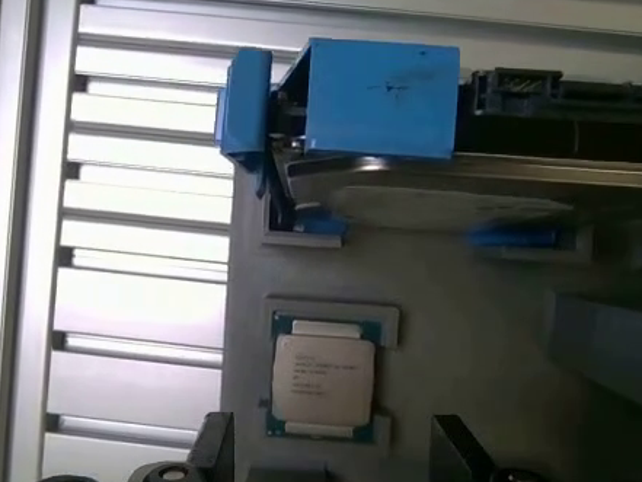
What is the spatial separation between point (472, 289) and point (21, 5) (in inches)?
9.45

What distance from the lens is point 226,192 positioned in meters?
0.26

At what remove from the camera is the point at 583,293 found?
25.4cm

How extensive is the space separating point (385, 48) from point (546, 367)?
0.645 feet

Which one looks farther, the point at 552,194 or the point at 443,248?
the point at 443,248

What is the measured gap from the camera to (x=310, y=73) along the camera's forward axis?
0.331ft

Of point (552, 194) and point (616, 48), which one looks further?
point (616, 48)

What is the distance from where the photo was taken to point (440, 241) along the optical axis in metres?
0.25

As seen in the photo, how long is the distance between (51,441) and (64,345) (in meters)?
0.05

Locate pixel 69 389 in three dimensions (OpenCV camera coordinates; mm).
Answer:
(-118, 69, 257)

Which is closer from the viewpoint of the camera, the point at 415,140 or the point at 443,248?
the point at 415,140

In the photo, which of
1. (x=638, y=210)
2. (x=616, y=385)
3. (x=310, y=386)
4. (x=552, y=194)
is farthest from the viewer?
(x=310, y=386)

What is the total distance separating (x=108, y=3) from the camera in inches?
10.27

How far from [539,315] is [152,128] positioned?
19.1 cm

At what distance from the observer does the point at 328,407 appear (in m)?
0.24

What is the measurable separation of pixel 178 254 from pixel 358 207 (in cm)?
11.1

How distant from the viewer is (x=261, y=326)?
249 mm

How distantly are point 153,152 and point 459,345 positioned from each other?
162 millimetres

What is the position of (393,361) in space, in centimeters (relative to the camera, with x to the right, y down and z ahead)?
(3.2, 5.3, 25.2)

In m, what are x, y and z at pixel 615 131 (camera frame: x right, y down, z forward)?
(0.053, -0.019, 0.106)

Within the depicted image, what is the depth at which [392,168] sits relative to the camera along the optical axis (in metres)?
0.11

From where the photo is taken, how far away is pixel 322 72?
3.96 inches

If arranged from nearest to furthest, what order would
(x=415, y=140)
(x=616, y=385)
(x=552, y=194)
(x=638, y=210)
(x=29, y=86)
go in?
(x=415, y=140) → (x=552, y=194) → (x=638, y=210) → (x=616, y=385) → (x=29, y=86)
